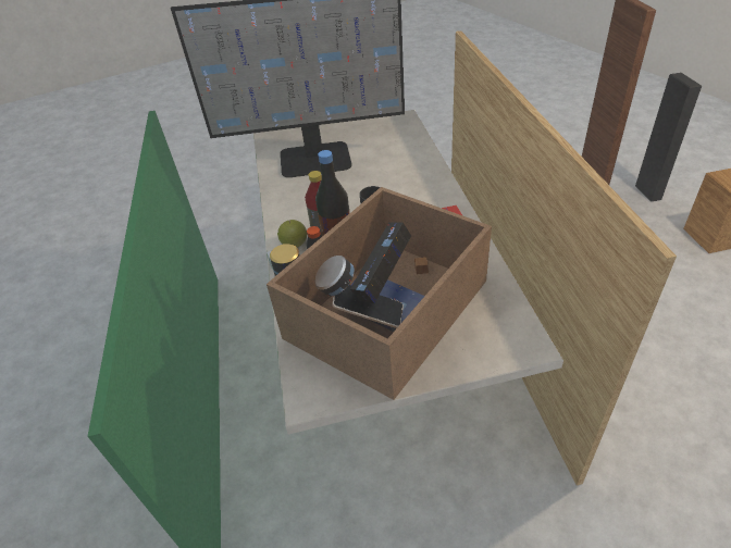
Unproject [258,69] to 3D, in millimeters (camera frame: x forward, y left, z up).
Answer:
(1547, 296, 572)

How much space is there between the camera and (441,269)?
1.34m

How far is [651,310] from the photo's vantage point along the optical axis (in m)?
1.04

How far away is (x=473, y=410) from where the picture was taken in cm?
177.1

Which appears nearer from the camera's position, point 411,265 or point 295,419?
point 295,419

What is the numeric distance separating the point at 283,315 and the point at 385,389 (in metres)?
0.26

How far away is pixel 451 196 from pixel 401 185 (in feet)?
0.52

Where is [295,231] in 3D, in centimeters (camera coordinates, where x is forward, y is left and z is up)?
(140.6, 17.7, 10.9)

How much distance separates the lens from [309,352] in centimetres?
118.2

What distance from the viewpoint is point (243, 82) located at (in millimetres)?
1566

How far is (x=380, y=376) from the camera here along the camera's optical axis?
105.5 cm

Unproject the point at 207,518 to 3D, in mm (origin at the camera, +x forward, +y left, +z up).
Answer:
(1463, 412, -640)

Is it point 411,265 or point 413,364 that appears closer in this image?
point 413,364

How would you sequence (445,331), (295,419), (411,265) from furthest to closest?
(411,265) → (445,331) → (295,419)

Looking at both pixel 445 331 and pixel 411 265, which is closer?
pixel 445 331

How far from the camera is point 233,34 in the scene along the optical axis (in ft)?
4.85

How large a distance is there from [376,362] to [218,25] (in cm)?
100.8

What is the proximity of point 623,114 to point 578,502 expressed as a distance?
151.0 centimetres

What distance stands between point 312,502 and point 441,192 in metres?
0.98

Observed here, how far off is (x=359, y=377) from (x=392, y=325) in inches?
5.00

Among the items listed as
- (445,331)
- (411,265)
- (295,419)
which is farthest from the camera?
(411,265)

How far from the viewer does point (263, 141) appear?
1.88m

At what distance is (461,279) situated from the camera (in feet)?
3.78
